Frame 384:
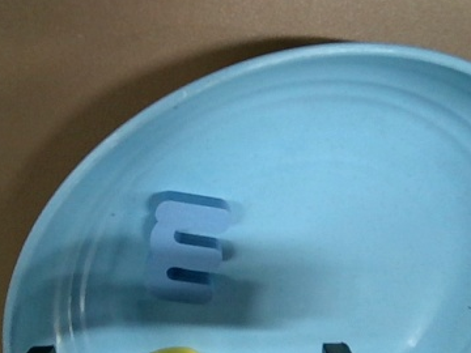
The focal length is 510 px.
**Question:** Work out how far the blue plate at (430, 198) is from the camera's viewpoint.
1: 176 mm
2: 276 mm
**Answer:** 1: 176 mm

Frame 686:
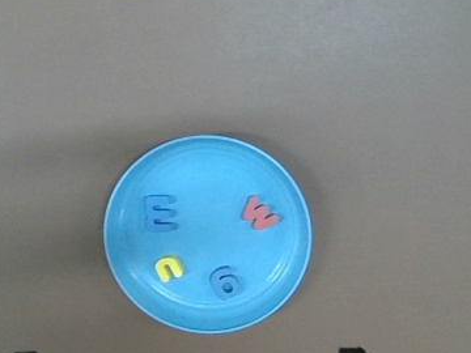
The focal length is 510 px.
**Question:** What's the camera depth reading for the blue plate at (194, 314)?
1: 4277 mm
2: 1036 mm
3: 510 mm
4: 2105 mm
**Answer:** 3: 510 mm

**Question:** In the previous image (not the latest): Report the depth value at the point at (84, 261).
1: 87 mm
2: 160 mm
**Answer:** 2: 160 mm

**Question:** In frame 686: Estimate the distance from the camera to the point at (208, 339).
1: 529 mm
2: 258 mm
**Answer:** 1: 529 mm

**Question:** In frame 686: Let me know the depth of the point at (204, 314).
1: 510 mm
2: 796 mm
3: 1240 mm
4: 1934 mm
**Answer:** 1: 510 mm

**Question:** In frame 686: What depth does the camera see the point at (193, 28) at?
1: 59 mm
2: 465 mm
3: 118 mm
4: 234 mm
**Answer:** 2: 465 mm

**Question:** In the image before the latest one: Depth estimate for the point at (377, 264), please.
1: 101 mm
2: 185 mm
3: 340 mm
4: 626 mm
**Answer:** 2: 185 mm

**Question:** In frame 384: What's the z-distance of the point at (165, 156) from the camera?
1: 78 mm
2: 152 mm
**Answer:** 2: 152 mm

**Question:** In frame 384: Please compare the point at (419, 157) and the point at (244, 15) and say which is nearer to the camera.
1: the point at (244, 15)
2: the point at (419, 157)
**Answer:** 1: the point at (244, 15)

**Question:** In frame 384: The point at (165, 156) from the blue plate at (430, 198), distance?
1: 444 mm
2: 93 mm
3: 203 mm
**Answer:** 2: 93 mm

